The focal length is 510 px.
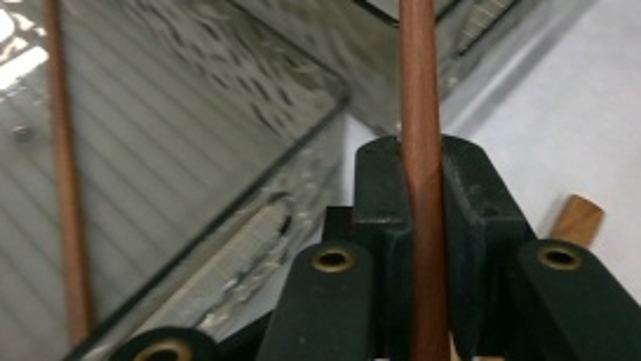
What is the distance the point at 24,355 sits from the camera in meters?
0.20

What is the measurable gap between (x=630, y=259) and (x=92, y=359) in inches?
7.81

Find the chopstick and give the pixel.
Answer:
(416,38)

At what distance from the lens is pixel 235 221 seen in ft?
0.47

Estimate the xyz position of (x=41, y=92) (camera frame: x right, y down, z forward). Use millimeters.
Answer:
(-131, -42, 252)

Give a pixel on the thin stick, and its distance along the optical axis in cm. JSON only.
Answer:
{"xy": [62, 167], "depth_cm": 22.6}

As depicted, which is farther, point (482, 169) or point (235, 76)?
point (235, 76)

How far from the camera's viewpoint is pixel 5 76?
0.26 meters

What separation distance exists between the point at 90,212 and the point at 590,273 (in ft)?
0.67

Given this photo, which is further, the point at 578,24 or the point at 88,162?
the point at 578,24

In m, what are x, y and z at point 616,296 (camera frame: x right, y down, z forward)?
(0.036, 0.014, 0.059)

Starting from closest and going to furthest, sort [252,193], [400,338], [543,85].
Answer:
[400,338], [252,193], [543,85]

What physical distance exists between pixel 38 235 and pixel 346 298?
7.59 inches

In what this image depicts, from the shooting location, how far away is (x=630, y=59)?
0.25m

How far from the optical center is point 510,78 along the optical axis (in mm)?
249

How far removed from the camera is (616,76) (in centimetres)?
24.8

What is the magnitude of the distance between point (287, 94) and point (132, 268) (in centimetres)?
9.1

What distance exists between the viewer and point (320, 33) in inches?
8.19

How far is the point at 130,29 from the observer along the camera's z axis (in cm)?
26.8
